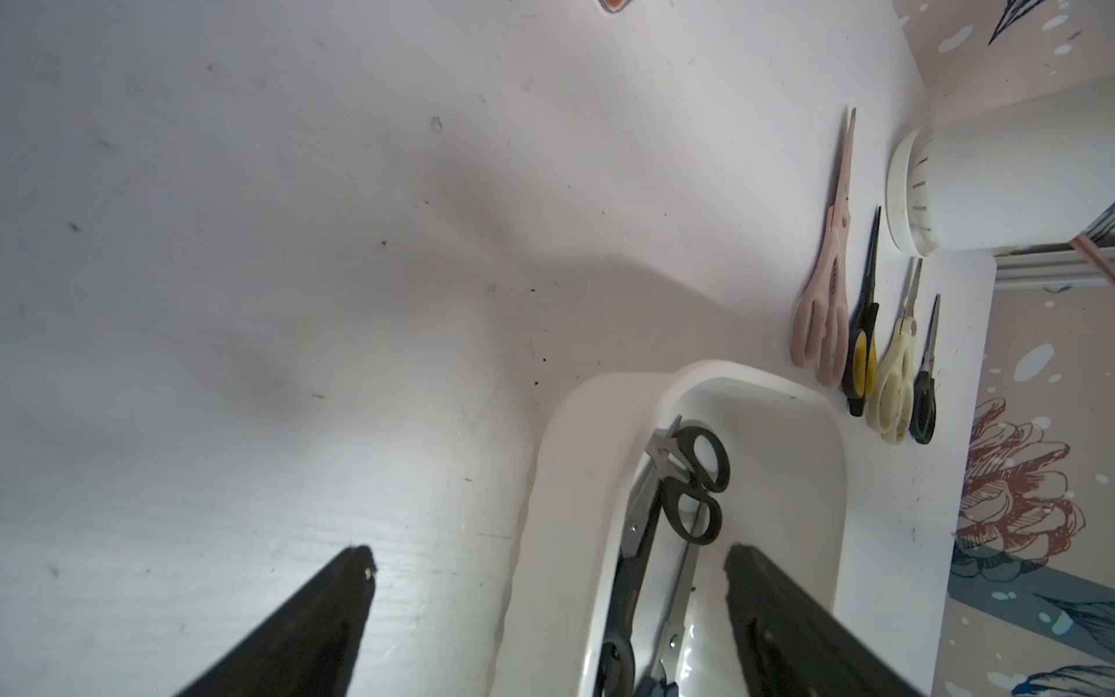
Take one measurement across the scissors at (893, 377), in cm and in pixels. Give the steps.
Real size ≈ 15.7 cm
Opposite edges: (885, 439), (906, 292)
Apparent size = sqrt((906 - 885)^2 + (439 - 292)^2) = 148 px
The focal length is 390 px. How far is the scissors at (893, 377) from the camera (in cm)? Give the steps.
Depth = focal length * real size / apparent size = 390 * 15.7 / 148 = 41.4 cm
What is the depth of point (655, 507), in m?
0.212
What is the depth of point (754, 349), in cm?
26.6
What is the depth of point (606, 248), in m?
0.192
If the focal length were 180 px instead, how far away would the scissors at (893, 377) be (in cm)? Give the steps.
Depth = focal length * real size / apparent size = 180 * 15.7 / 148 = 19.1 cm
